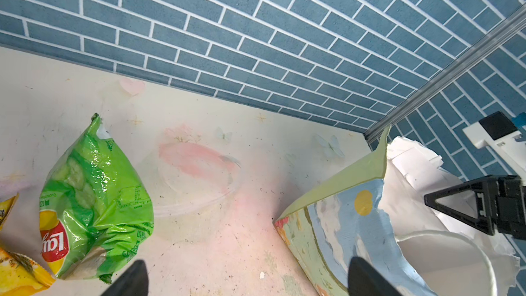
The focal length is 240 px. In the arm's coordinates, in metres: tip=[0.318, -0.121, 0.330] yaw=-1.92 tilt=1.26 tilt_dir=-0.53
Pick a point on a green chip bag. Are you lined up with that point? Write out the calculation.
Green chip bag: at (93, 194)
Where the gripper would land, going straight down: below the picture
Gap right in the picture ≈ -0.088 m
Gap up in the picture ≈ 0.101 m
Picture right, in the arm's axes = (cos(yaw), sin(yaw)) = (cos(-1.92), sin(-1.92)) = (-0.342, -0.940)
Picture up, in the arm's axes = (-sin(yaw), cos(yaw)) = (0.940, -0.342)
Move = gap right · picture right + gap up · picture up = -0.088 · (-0.342, -0.940) + 0.101 · (0.940, -0.342) = (0.125, 0.048) m
New position = tip + move = (0.318, -0.121) + (0.125, 0.048) = (0.443, -0.073) m
Distance to move = √(0.125² + 0.048²) = 0.134 m
Lined up (within 0.02 m)? 0.134 ≥ 0.02, so no
